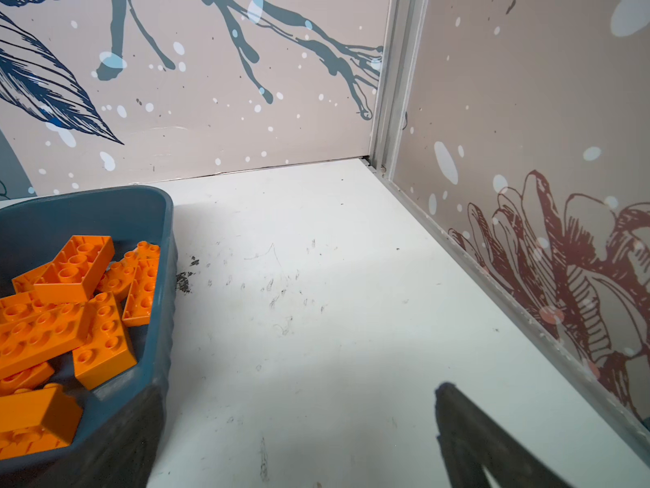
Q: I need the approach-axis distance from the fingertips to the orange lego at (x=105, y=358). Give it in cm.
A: 7.3 cm
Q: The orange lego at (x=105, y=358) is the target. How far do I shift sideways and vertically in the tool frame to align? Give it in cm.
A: 13.2 cm left / 6.4 cm down
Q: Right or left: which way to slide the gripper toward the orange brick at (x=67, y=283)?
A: left
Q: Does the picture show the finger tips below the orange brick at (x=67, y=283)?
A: yes
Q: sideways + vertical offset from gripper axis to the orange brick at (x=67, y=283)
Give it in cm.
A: 17.7 cm left / 3.5 cm down
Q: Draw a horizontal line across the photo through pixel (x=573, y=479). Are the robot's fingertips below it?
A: no
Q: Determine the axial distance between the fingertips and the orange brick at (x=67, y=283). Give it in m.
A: 0.114 m
